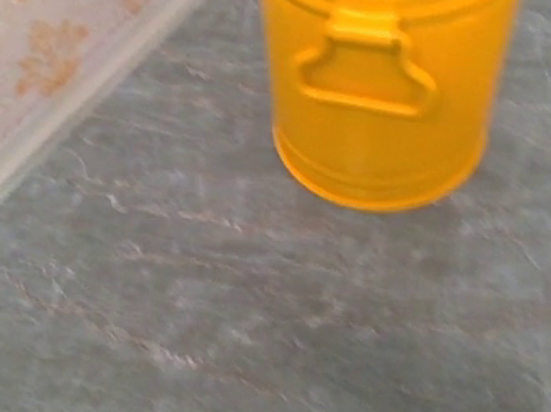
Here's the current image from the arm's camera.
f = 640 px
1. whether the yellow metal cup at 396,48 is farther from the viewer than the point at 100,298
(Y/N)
N
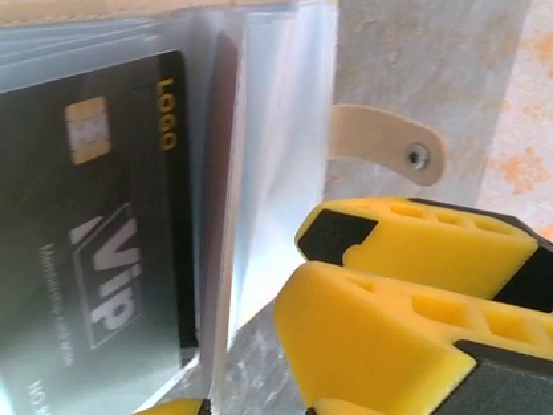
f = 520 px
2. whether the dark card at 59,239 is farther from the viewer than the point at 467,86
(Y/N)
N
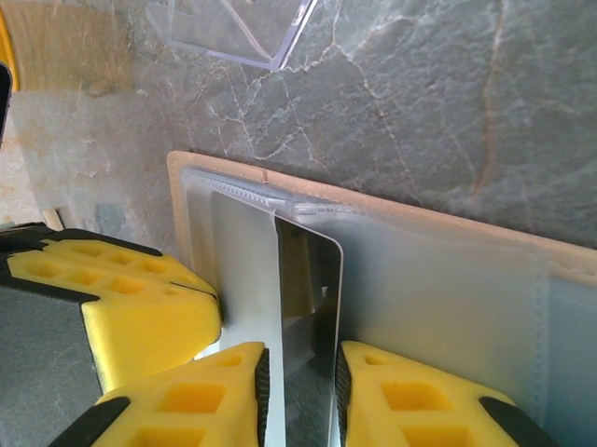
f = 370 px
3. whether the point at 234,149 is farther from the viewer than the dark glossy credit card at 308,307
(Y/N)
Y
